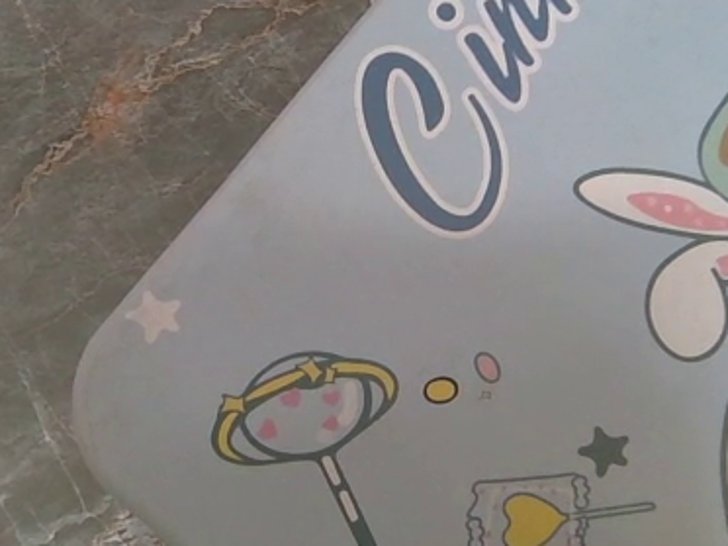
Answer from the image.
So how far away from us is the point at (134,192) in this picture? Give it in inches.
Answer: Approximately 6.4 in.
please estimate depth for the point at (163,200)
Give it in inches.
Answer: Approximately 6.4 in.
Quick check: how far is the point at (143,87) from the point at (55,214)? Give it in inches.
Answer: Approximately 1.3 in.
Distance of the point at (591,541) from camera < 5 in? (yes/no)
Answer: Yes.
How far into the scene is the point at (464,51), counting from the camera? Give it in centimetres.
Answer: Approximately 11.0 cm.
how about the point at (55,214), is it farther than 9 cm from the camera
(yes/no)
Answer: Yes.
